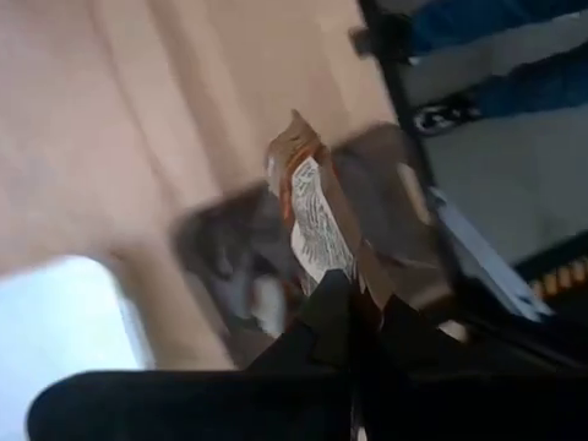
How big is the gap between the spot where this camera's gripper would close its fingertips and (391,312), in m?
0.03

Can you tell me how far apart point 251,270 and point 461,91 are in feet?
3.79

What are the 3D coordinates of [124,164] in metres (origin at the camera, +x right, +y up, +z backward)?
(-0.144, 0.047, -0.341)

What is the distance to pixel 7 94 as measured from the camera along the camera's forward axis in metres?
0.32

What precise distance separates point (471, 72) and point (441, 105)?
0.626ft

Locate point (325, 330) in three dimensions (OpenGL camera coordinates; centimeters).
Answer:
(0.6, -2.0, -7.1)

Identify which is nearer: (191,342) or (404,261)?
(191,342)

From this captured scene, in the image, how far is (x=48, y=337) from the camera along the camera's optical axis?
32.7cm

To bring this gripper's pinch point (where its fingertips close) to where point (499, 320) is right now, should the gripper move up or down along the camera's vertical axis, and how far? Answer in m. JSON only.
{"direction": "down", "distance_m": 0.062}

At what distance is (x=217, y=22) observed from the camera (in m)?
0.35

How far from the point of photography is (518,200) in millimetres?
1350

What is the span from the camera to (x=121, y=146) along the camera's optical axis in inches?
13.41

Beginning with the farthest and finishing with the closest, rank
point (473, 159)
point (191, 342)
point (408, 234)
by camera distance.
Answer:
point (473, 159) > point (408, 234) > point (191, 342)

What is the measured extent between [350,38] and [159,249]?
0.864 ft

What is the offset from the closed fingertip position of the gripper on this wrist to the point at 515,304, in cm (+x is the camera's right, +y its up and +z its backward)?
(16.5, -4.7, -20.3)

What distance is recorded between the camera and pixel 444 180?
1.29 metres

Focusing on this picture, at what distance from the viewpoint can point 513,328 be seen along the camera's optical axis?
0.30 meters

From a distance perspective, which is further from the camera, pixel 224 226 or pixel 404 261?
pixel 404 261

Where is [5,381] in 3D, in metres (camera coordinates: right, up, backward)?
(-0.235, -0.131, -0.325)

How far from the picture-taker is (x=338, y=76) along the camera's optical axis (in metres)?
0.38

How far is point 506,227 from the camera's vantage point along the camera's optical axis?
1.35m

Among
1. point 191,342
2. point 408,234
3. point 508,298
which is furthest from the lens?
point 408,234

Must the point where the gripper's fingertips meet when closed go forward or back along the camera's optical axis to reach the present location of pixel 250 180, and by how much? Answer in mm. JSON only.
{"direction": "forward", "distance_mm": 254}

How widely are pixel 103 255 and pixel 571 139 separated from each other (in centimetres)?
158.7

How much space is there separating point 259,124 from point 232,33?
0.08 metres

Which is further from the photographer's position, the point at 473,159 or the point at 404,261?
the point at 473,159

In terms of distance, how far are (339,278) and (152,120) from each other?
0.30 metres
